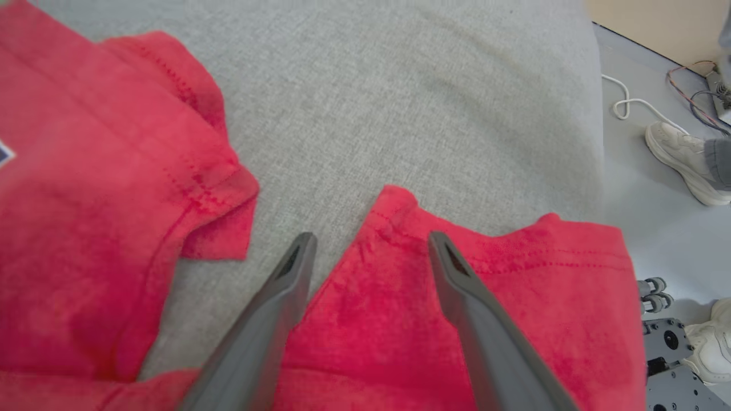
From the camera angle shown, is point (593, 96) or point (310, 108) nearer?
point (310, 108)

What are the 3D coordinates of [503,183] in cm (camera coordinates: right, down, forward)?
(6.8, -0.7, 13.5)

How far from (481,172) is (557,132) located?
0.06 meters

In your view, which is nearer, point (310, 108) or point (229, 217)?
point (229, 217)

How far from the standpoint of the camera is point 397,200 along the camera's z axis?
0.356 feet

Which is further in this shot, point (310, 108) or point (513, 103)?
point (513, 103)

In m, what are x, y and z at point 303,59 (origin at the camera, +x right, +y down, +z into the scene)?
(-0.031, -0.070, 0.142)

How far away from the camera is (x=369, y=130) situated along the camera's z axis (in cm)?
13.0

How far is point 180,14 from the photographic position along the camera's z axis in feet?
0.48

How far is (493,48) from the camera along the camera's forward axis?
0.18 metres

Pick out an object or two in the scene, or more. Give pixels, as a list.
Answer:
- sleeve (513,269)

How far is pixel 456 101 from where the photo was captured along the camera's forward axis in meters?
0.15

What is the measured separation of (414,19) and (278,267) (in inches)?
6.86

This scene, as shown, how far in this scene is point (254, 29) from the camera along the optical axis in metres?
0.15

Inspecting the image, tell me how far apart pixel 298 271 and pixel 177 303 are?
0.04 metres

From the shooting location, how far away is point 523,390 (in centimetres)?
5.2

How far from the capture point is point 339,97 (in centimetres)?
13.4

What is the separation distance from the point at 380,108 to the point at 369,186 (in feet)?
0.14
